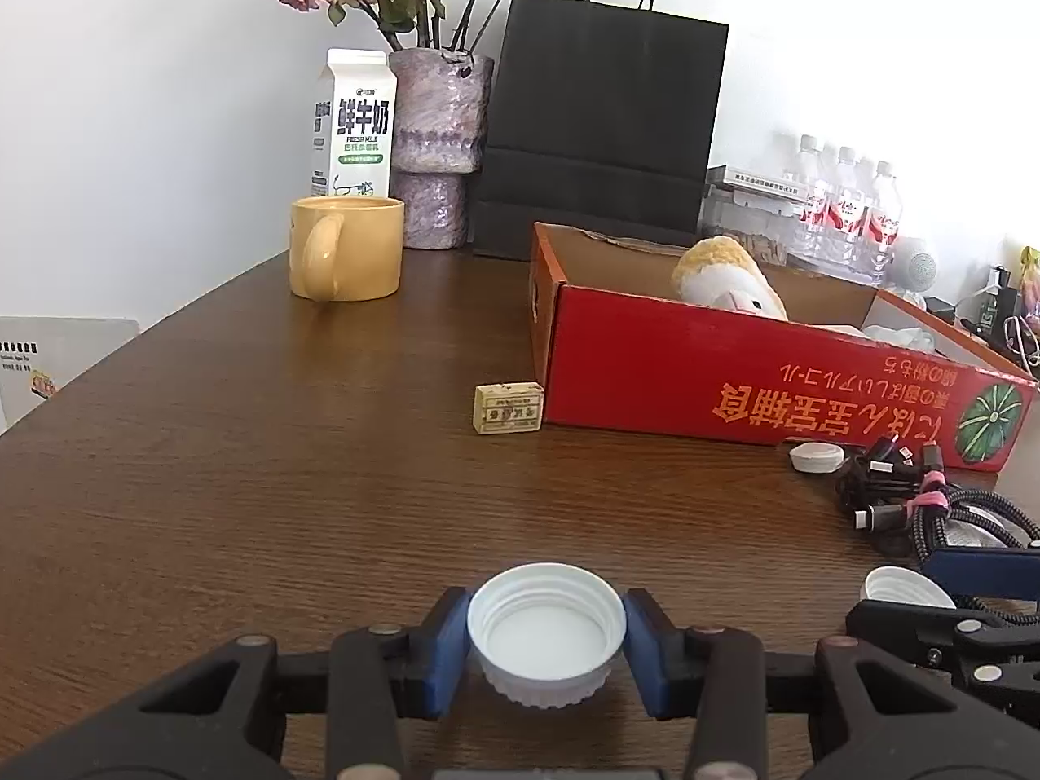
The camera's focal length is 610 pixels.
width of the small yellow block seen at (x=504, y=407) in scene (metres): 0.033
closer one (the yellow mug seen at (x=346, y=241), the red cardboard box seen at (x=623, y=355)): red cardboard box
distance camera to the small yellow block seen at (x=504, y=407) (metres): 0.284
